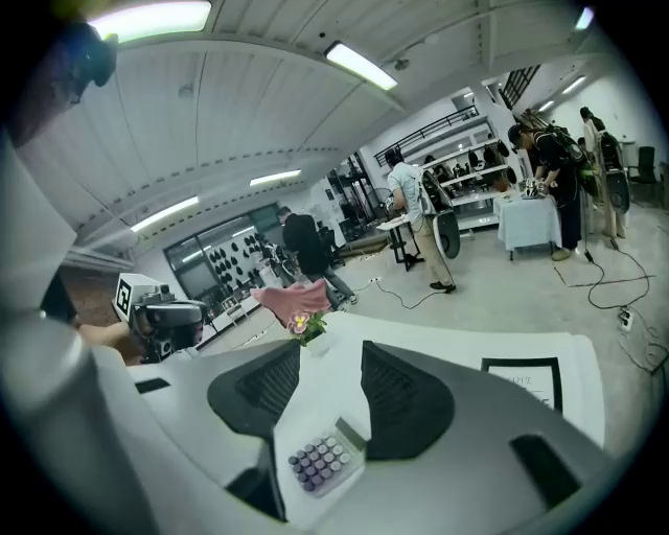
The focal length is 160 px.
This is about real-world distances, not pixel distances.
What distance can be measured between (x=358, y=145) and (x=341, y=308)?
12.375 ft

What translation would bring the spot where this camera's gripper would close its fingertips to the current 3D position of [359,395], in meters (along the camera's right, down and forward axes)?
(0.060, 0.239, 0.182)

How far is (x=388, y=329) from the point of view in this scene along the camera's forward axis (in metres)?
0.44

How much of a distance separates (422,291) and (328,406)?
1834mm

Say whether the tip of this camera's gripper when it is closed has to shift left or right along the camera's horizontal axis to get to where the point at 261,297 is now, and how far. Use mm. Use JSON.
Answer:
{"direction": "left", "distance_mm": 729}

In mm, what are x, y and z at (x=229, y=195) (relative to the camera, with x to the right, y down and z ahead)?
(-2623, -1705, 3304)

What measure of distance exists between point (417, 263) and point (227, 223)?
474.3 cm

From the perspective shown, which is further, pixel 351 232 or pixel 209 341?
pixel 351 232

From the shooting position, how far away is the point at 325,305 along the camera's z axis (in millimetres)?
1928

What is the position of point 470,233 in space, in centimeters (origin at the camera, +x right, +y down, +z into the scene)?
(231.6, -52.8, 217.3)

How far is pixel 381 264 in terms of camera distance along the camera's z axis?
10.147 feet

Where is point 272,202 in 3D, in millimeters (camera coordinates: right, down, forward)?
(-1957, -1945, 4536)

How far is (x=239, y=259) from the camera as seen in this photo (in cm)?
402.2

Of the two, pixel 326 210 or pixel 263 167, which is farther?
pixel 326 210

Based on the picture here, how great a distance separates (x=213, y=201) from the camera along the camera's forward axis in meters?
3.06

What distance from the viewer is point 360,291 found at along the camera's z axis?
8.249 feet

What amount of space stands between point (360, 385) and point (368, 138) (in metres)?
4.34

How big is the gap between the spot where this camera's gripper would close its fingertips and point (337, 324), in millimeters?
505

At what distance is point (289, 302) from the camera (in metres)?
1.61

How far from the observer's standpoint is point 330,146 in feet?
11.11

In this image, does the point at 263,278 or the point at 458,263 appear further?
the point at 263,278

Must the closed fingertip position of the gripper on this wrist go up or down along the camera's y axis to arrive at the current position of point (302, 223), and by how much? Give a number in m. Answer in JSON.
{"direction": "up", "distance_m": 0.525}

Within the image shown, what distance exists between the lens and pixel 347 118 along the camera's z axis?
94.69 inches

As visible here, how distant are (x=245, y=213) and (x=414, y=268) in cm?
459.8

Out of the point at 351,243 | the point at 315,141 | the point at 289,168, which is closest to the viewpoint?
the point at 315,141

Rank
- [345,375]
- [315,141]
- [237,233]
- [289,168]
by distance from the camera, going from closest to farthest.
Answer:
1. [345,375]
2. [315,141]
3. [289,168]
4. [237,233]

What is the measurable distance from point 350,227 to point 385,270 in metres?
2.83
